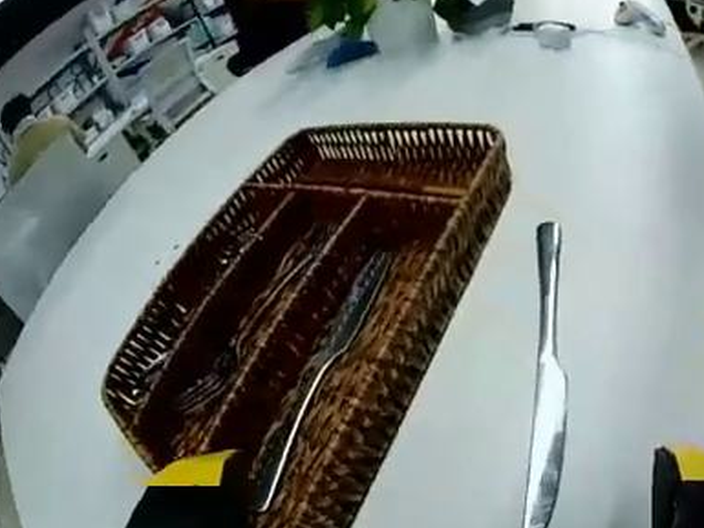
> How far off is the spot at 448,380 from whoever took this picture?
Roughly 21.9 centimeters.
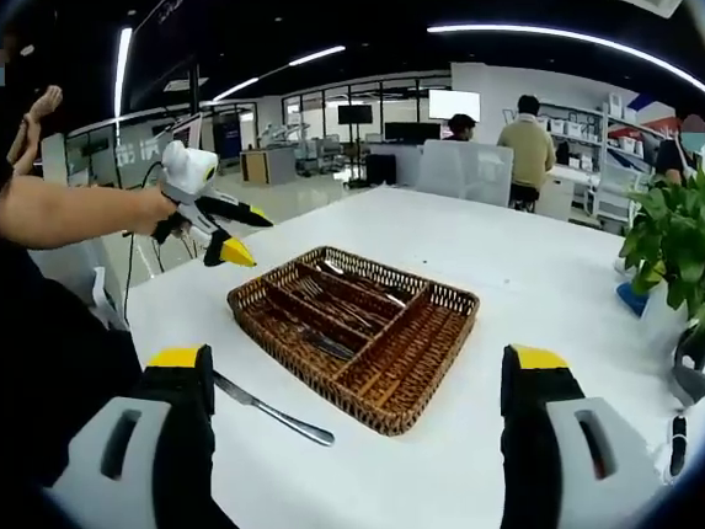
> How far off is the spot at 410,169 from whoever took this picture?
Roughly 429.2 centimeters.
